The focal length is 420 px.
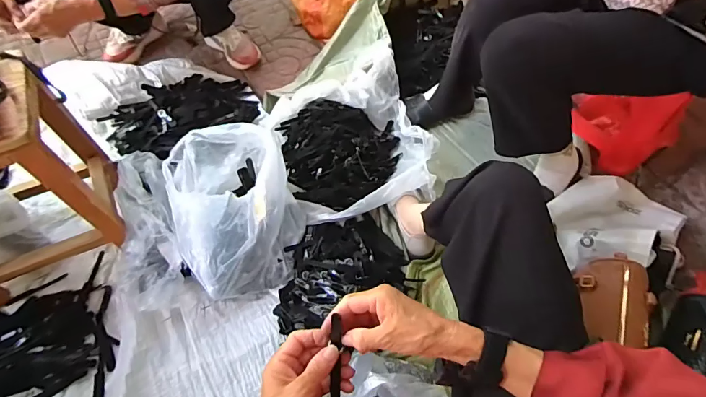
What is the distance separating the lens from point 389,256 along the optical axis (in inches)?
33.23

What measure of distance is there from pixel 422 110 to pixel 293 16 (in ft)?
1.857

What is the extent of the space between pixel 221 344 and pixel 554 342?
61.0 centimetres

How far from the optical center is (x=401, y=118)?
104.4 cm

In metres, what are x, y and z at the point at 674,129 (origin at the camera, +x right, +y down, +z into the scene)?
(0.779, -0.167, 0.985)

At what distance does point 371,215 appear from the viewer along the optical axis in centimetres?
95.8

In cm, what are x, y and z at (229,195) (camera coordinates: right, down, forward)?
(-23.8, -0.6, 82.0)

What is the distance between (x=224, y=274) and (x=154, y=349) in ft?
0.632

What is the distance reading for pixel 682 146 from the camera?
3.404 ft

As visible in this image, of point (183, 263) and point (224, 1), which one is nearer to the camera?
point (183, 263)

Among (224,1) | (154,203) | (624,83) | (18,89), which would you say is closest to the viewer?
(18,89)

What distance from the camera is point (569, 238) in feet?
2.806

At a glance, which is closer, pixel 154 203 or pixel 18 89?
pixel 18 89

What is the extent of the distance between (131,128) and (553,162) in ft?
3.295

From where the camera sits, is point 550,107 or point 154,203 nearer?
point 550,107

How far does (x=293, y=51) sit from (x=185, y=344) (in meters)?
0.877

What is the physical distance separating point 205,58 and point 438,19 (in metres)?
0.684

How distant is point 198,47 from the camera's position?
128.3 cm

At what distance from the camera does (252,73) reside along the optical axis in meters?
1.216

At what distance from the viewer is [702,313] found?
2.426ft

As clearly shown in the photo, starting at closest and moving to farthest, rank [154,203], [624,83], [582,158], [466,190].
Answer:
[466,190] → [624,83] → [154,203] → [582,158]

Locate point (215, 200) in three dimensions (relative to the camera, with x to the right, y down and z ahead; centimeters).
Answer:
(-27.5, 0.4, 84.7)

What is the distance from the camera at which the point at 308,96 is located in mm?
1019
